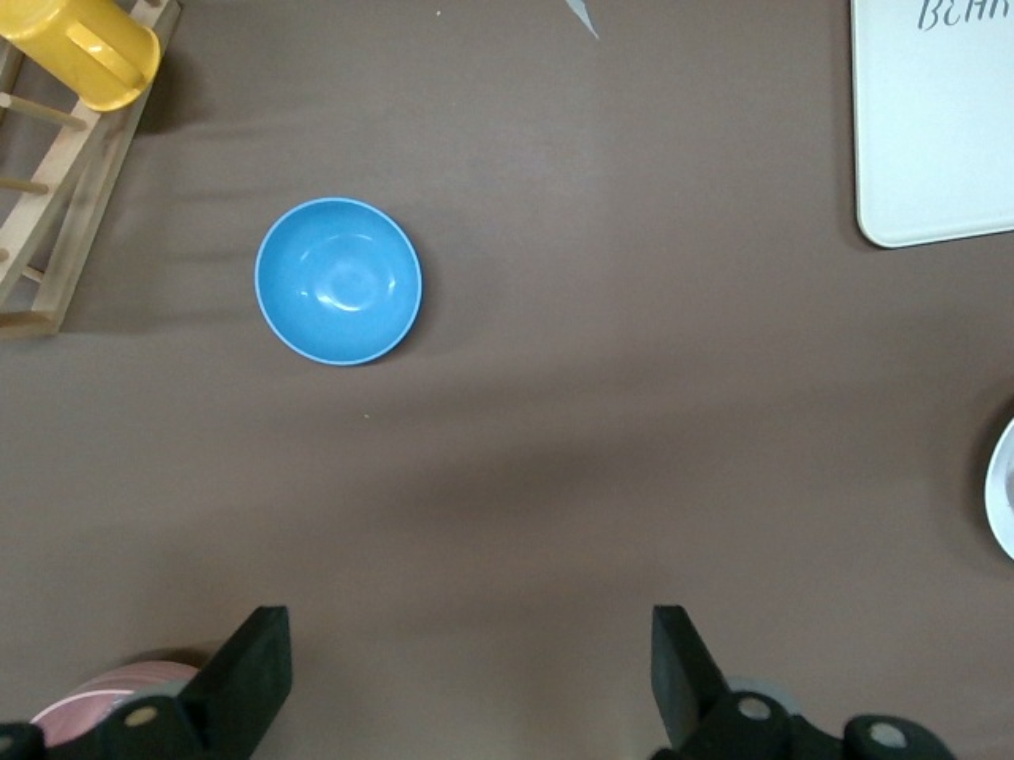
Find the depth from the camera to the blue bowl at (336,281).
About 54 cm.

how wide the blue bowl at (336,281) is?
About 14 cm across.

